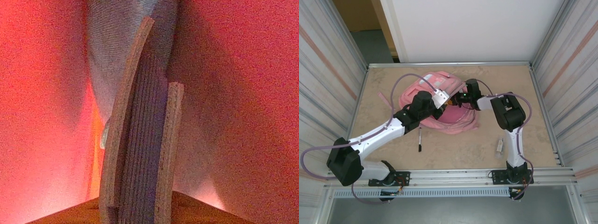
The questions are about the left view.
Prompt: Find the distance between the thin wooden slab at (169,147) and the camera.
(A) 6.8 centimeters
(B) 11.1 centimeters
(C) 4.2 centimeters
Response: A

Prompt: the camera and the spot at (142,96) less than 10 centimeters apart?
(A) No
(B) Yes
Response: B

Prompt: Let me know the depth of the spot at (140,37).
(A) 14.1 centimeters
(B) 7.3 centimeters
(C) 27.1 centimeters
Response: B

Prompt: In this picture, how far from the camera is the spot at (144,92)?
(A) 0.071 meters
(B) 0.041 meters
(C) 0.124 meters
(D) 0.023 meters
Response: A

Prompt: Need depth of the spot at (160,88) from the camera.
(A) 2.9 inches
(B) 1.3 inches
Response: A

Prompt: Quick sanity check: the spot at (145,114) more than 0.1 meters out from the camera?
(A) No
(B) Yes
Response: A

